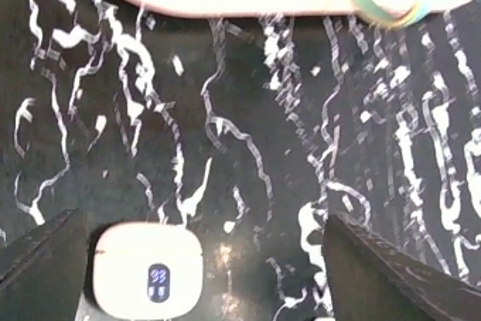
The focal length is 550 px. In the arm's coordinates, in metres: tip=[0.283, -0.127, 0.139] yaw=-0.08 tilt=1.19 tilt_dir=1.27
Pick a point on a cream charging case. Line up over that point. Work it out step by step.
Cream charging case: at (147, 265)
Spot straight below the gripper: (70, 254)
Offset right in the picture ≈ 0.030 m
Offset up in the picture ≈ -0.005 m
Picture right, in the arm's axes = (cos(yaw), sin(yaw)) = (cos(-0.08), sin(-0.08)) = (0.997, -0.080)
Picture up, in the arm's axes = (-sin(yaw), cos(yaw)) = (0.080, 0.997)
Move = offset right × picture right + offset up × picture up = 0.030 × (0.997, -0.080) + (-0.005) × (0.080, 0.997) = (0.030, -0.007) m
Goal = tip + move = (0.283, -0.127) + (0.030, -0.007) = (0.313, -0.134) m
Length of the move = √(0.030² + (-0.007)²) = 0.031 m
Lined up already (within 0.02 m)? 0.031 ≥ 0.02, so no
